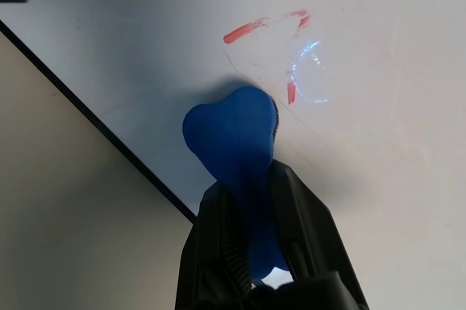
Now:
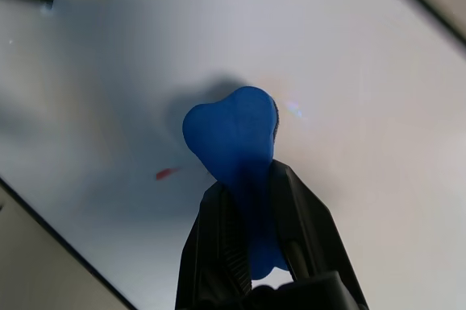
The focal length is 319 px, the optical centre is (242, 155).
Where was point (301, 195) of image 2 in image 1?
on the gripper
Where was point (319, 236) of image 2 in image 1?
on the gripper
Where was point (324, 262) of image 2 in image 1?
on the gripper
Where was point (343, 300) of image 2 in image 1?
on the gripper
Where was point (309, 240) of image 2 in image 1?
on the gripper
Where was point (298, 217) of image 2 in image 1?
on the gripper
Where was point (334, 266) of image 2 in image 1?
on the gripper
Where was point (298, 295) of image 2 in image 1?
on the gripper
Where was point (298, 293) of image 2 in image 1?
on the gripper
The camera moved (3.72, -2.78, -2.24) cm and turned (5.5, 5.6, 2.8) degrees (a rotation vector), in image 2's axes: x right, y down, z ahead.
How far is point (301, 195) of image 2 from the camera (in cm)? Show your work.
In image 1: it moves with the camera, so can't triangulate
Estimated depth ≈ 10.3 cm
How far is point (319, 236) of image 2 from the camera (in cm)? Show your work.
In image 1: it moves with the camera, so can't triangulate
Estimated depth ≈ 8.8 cm
